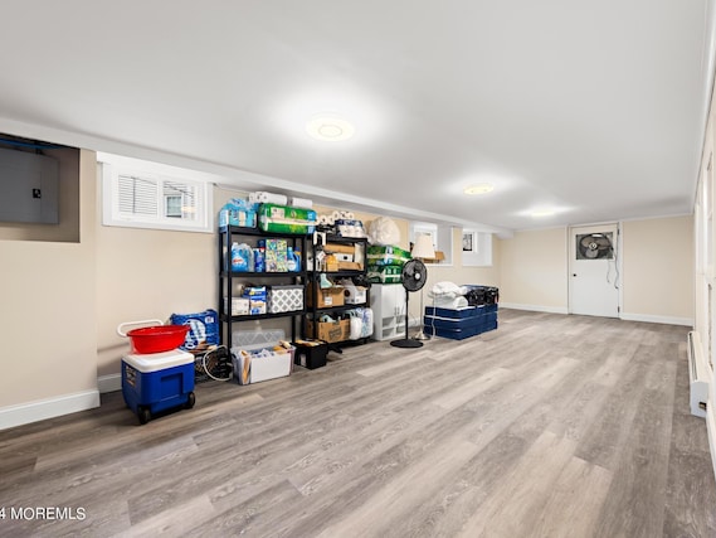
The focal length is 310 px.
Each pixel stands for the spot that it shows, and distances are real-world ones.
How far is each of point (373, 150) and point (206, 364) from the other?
8.61 ft

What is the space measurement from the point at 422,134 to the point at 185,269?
2.75 metres

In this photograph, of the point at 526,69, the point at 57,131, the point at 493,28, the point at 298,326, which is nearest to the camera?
the point at 493,28

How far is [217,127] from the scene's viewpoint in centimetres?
242

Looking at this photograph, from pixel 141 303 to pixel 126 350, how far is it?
0.47m

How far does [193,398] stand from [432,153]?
9.68ft

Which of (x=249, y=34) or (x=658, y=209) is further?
(x=658, y=209)

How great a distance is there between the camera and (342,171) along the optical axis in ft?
11.3

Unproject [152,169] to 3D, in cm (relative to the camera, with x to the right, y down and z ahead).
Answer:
(-199, -97, 309)

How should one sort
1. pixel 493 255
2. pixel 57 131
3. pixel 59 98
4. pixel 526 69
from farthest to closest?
pixel 493 255, pixel 57 131, pixel 59 98, pixel 526 69

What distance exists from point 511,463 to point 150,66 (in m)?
2.96

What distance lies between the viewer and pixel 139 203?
3176 mm

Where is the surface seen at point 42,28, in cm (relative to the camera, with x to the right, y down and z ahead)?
(-143, -109, 144)

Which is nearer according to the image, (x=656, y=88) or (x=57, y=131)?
(x=656, y=88)

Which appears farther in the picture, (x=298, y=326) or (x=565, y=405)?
(x=298, y=326)

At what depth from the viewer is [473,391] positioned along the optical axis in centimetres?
281

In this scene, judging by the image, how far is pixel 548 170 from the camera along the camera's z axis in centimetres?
344

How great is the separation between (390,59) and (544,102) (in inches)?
44.2

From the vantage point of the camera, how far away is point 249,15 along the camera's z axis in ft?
4.52

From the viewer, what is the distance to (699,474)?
1673mm

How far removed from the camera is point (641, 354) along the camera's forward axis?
156 inches

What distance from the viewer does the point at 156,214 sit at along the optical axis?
3.27 m

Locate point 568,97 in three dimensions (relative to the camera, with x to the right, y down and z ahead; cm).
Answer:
(134, -109, 198)
